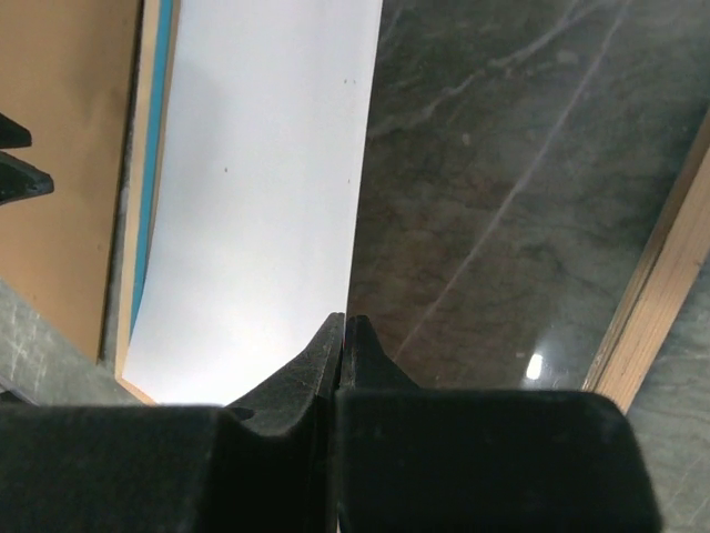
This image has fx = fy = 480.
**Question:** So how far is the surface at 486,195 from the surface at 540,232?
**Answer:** 3.1cm.

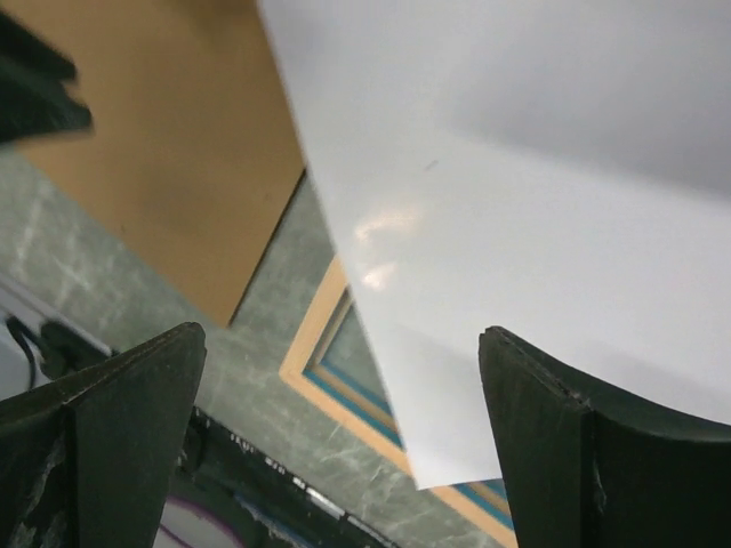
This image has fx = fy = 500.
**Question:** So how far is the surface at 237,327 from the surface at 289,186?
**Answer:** 12.4cm.

